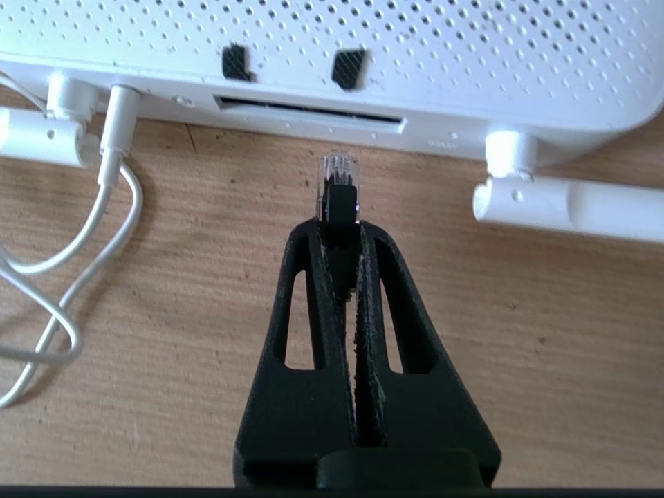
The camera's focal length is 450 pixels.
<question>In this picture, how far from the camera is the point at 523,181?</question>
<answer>It's roughly 5.0 in from the lens.</answer>
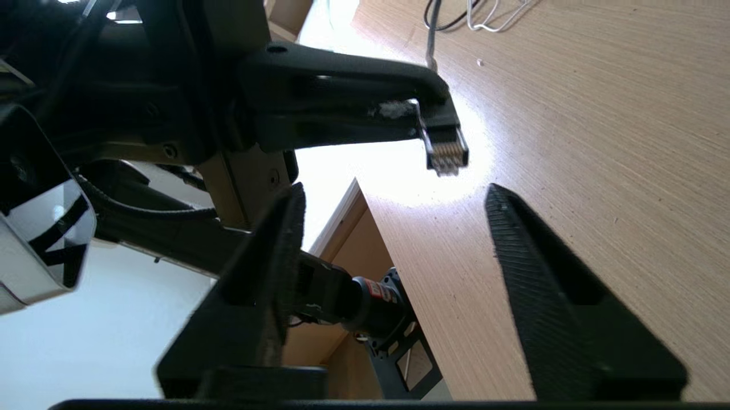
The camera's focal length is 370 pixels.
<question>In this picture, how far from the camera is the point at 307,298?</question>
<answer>It's roughly 19.1 in from the lens.</answer>
